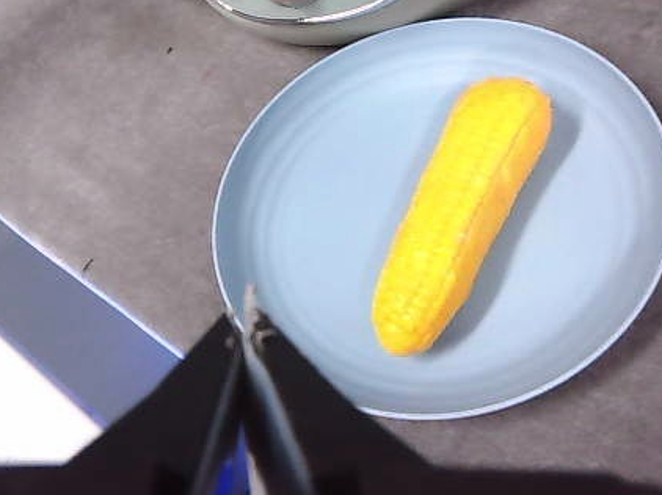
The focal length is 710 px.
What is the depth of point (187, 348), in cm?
34.7
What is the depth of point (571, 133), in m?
0.321
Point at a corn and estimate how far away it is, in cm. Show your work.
Pixel: (494, 135)
Edges: (387, 348), (521, 81)
Apparent span = sqrt((521 - 387)^2 + (348 - 81)^2) = 299 px
Physical span ≈ 12.8 cm
Depth = focal length * physical span / apparent span = 710 * 12.8 / 299 = 30.4 cm
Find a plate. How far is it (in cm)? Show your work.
Pixel: (320, 177)
Edges: (290, 84), (617, 336)
Apparent span = sqrt((617 - 290)^2 + (336 - 84)^2) = 413 px
Physical span ≈ 19.5 cm
Depth = focal length * physical span / apparent span = 710 * 19.5 / 413 = 33.5 cm
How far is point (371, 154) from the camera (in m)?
0.358
